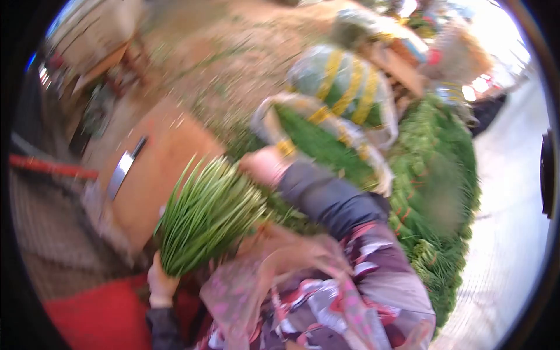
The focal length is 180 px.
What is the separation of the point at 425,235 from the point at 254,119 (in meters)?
1.023

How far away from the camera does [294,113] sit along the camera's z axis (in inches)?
28.80

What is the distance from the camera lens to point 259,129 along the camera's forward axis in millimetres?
735

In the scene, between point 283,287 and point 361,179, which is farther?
point 361,179

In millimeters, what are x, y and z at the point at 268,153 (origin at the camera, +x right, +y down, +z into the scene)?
(-31, -44, 388)

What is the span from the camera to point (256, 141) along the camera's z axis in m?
0.816

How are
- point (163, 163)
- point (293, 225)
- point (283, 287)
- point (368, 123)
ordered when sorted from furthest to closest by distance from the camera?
point (368, 123), point (293, 225), point (163, 163), point (283, 287)

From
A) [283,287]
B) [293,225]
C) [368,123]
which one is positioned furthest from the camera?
[368,123]

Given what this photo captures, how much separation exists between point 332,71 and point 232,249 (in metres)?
0.875

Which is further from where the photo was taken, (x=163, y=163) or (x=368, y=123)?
(x=368, y=123)

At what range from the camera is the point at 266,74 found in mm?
983

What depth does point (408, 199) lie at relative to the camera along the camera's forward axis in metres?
0.691

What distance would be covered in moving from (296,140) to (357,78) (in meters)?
0.495

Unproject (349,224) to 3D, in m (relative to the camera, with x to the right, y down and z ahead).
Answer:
(0.116, 0.086, 0.284)

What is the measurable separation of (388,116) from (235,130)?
30.74 inches

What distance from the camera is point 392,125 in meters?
0.756

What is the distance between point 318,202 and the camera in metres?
0.315

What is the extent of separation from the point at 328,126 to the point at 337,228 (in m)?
0.562

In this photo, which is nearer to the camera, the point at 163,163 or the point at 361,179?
the point at 163,163

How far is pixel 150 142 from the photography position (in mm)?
497

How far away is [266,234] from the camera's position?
21.19 inches

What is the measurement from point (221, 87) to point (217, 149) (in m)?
0.557

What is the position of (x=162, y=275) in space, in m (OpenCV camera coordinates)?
(-0.268, 0.227, 0.287)
